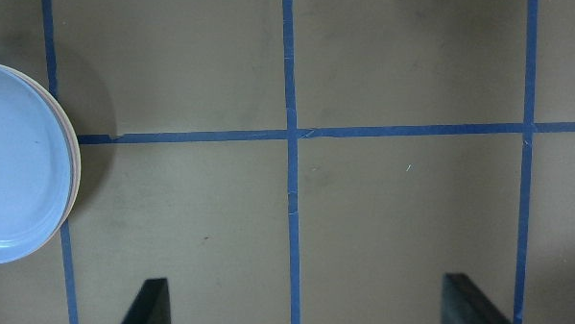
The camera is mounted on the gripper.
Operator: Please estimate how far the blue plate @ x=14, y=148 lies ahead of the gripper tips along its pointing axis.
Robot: 0.303 m
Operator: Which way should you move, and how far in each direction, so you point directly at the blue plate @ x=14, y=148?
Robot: 0.278 m to the left, 0.006 m up
